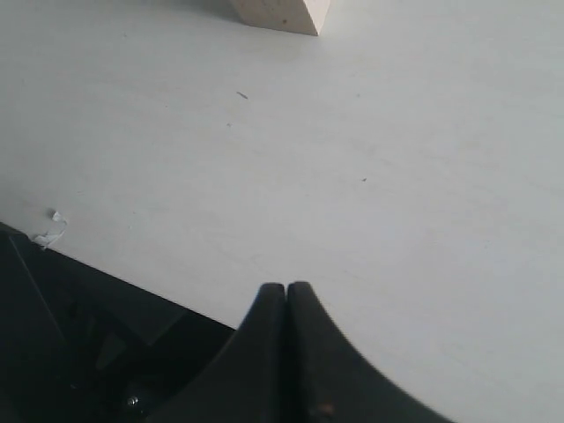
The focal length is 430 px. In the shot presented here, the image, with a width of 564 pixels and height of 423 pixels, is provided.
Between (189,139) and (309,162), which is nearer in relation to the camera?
(309,162)

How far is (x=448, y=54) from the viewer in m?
0.379

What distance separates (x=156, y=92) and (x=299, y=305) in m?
0.416

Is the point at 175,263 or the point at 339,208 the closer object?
the point at 339,208

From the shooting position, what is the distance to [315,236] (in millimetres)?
394

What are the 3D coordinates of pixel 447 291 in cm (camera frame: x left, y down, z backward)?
(-13.5, 7.7, -35.5)

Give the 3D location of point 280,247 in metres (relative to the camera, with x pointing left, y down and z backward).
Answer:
(0.000, 0.048, -0.403)

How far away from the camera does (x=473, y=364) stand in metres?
0.342

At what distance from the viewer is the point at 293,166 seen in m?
0.409

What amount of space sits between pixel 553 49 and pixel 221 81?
296mm

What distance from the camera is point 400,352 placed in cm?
36.0

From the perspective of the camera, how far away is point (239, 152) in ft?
1.408

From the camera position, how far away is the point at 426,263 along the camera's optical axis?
362mm

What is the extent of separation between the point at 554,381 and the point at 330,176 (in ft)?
0.763

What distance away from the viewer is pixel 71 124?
49.9cm

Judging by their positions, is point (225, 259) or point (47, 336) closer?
point (225, 259)

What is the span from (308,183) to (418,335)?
159 mm
